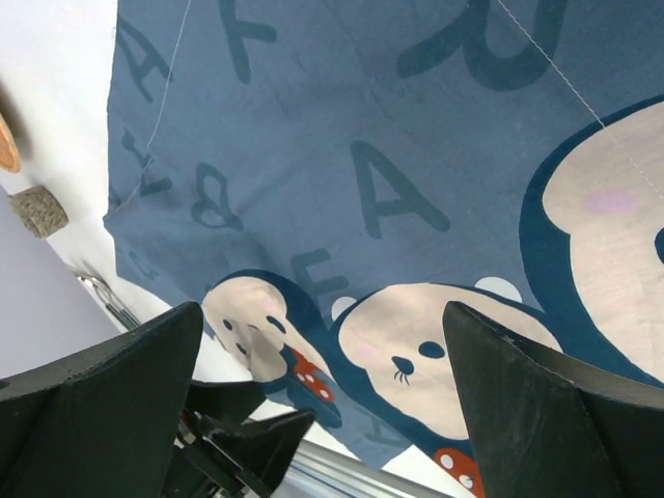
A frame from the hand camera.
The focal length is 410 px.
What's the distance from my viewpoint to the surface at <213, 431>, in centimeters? around 31.5 centimeters
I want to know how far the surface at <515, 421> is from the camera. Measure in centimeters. around 9.4 centimeters
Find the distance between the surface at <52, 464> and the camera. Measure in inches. around 2.7 inches
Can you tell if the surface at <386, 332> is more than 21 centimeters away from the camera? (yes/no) yes
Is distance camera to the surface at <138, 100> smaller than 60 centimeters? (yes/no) yes
